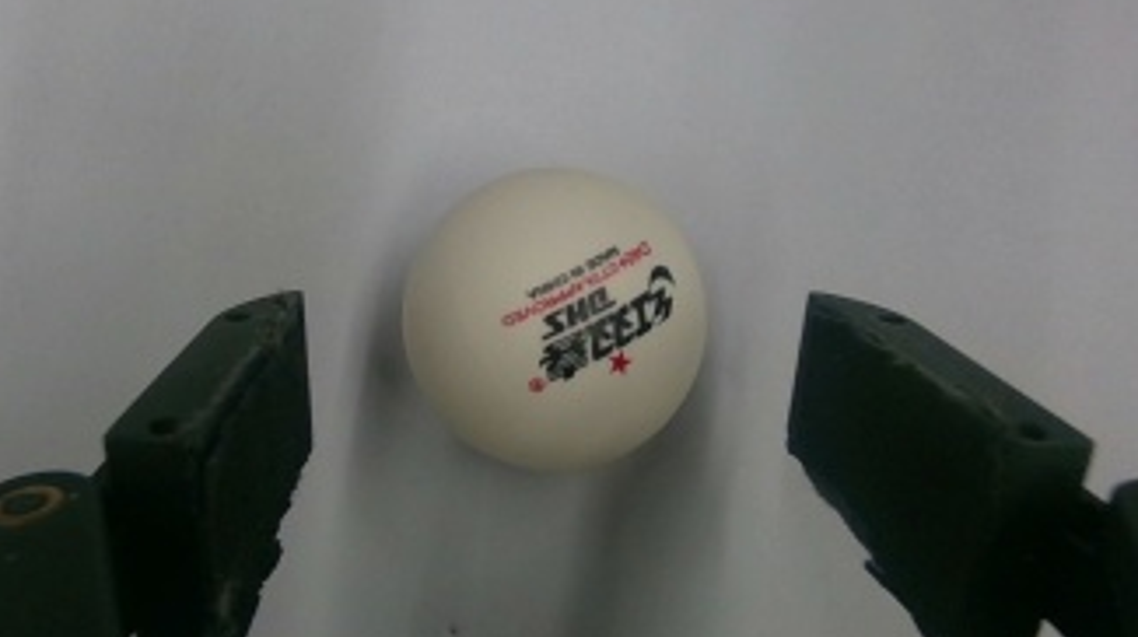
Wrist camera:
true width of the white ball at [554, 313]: 4 centimetres.
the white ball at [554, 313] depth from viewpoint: 9 centimetres.
